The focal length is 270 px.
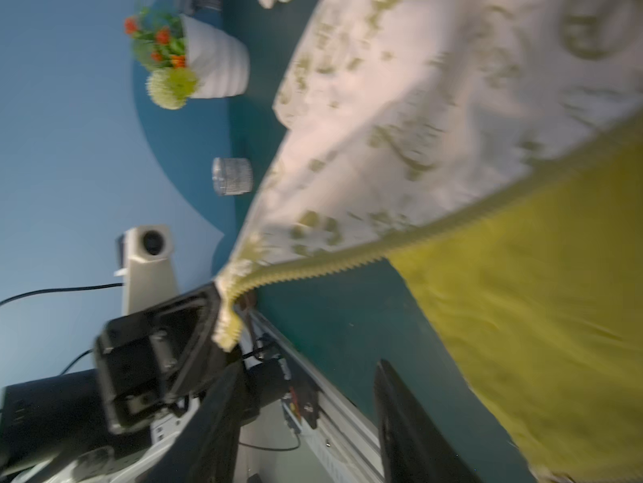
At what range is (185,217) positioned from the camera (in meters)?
0.68

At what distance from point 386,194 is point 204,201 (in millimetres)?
656

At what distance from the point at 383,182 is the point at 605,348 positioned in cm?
14.2

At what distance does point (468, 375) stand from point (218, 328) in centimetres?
18.8

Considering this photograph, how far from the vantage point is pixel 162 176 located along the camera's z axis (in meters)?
0.63

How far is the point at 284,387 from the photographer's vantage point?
1.557ft

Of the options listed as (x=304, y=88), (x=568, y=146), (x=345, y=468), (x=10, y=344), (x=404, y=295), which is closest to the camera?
(x=568, y=146)

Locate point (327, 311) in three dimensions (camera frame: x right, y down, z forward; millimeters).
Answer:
(7, 91, 389)

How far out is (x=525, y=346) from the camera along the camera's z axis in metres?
0.19

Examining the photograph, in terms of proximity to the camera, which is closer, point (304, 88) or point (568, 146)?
point (568, 146)

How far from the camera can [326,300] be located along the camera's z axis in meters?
0.39

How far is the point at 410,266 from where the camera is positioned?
25.6cm

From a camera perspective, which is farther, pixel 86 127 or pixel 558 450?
pixel 86 127

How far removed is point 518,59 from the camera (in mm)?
132

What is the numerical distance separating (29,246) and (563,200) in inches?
31.88

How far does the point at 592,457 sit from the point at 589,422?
18mm

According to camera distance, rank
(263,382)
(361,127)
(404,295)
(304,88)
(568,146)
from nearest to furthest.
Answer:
(568,146)
(361,127)
(404,295)
(304,88)
(263,382)

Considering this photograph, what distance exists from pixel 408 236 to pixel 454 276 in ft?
0.35

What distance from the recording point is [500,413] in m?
0.20

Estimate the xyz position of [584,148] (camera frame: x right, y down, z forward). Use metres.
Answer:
(0.111, -0.037, 0.120)

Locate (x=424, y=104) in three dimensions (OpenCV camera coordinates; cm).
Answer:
(5.5, -7.0, 14.6)

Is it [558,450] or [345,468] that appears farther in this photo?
[345,468]

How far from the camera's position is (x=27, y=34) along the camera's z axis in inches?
18.31
